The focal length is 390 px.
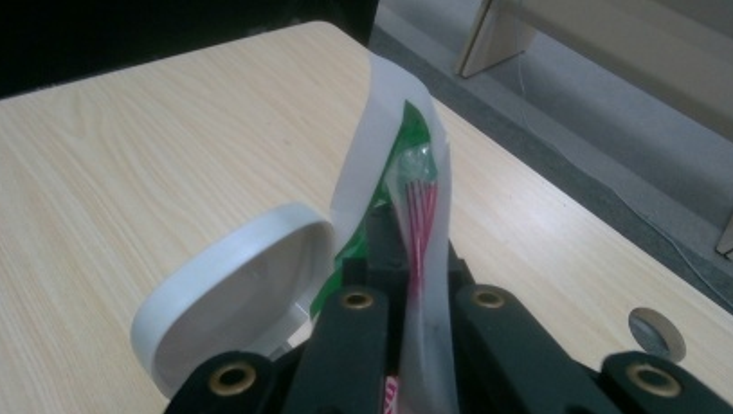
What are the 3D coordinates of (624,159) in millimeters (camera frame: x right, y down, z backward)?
(1081, -201, -1649)

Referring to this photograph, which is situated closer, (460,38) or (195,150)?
(195,150)

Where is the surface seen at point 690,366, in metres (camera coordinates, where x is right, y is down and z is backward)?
(0.267, 0.131, -0.323)

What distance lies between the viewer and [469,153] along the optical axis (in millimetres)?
442

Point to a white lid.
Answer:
(224, 297)

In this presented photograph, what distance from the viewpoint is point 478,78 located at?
5.995 ft

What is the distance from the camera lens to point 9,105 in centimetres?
35.7

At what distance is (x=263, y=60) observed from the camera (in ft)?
1.563

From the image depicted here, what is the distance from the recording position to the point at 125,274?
281 mm

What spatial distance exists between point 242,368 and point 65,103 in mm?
433

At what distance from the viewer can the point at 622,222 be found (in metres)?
1.408

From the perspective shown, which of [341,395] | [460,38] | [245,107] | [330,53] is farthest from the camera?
[460,38]

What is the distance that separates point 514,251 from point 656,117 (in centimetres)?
206.9

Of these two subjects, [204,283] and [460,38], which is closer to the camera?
[204,283]

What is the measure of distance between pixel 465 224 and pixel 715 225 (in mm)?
1660

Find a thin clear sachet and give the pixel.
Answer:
[404, 189]

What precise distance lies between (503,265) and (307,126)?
0.787 ft

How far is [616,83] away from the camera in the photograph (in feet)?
6.770

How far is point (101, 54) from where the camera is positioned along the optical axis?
2.447 feet
